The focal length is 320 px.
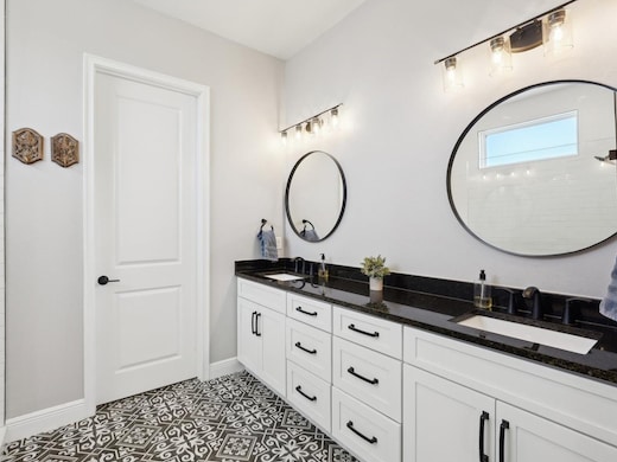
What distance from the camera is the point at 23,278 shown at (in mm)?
1933

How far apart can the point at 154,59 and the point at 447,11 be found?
206 cm

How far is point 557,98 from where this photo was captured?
150 cm

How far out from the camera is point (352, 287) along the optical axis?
7.29 ft

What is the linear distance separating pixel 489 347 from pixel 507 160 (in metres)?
0.98

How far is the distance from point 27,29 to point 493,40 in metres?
2.70

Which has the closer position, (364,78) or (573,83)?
(573,83)

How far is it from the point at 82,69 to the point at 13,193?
3.06 feet

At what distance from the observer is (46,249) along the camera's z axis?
2004mm

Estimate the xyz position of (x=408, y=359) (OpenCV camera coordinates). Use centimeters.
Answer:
(45, 58, 148)

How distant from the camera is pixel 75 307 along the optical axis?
6.95ft

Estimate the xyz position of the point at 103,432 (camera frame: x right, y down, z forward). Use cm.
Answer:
(-129, 127, 201)

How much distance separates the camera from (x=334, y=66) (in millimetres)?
2620

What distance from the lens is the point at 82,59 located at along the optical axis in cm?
210

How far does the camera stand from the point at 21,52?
1.90 meters

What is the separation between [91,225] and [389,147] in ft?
6.89

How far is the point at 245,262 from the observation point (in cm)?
292

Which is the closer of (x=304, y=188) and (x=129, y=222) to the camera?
(x=129, y=222)

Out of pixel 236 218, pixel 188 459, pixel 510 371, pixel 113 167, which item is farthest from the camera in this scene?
pixel 236 218

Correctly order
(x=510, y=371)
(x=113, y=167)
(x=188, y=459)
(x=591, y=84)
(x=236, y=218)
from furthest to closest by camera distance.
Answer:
1. (x=236, y=218)
2. (x=113, y=167)
3. (x=188, y=459)
4. (x=591, y=84)
5. (x=510, y=371)

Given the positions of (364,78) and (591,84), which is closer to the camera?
(591,84)

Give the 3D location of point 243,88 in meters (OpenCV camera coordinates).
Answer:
(-0.59, -1.30, 2.89)

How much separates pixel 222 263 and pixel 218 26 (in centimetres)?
198
